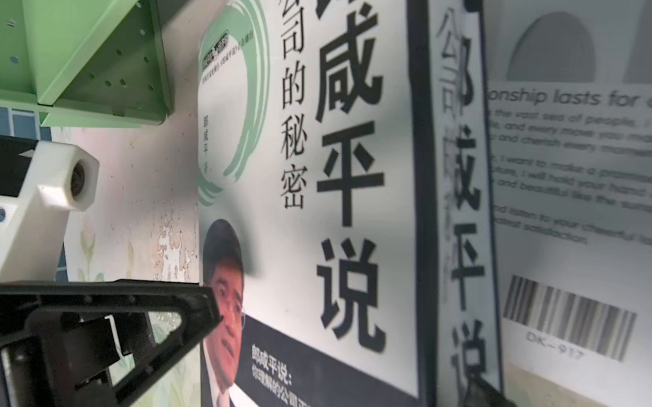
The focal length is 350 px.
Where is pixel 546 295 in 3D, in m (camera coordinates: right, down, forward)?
(0.086, 0.034, 0.154)

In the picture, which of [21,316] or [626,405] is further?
[626,405]

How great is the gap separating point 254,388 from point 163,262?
0.271 metres

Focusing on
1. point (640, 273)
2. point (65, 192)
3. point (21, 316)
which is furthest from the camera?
point (65, 192)

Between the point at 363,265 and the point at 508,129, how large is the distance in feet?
0.291

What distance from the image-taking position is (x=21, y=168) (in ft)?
0.518

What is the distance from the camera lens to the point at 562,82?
5.80 inches

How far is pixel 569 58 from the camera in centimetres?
14.6

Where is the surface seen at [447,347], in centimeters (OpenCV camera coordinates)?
(3.2, 3.6, 10.0)

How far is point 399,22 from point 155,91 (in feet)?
1.104

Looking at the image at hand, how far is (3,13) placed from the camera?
0.847 ft

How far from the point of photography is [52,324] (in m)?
0.119

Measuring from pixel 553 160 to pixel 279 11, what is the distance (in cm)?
12.4

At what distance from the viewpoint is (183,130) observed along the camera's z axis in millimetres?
357

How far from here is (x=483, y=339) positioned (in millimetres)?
108

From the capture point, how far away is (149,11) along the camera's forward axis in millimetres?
372

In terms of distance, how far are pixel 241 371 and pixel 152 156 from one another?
0.979 ft

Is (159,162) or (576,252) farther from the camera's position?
(159,162)

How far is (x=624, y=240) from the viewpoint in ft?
0.461

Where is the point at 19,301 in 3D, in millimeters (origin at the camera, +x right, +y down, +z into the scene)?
(-109, 33, 114)

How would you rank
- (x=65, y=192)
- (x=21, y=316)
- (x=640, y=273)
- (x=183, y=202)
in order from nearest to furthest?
(x=21, y=316)
(x=640, y=273)
(x=65, y=192)
(x=183, y=202)

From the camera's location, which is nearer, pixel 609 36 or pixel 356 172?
pixel 356 172

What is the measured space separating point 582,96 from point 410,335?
10.9cm
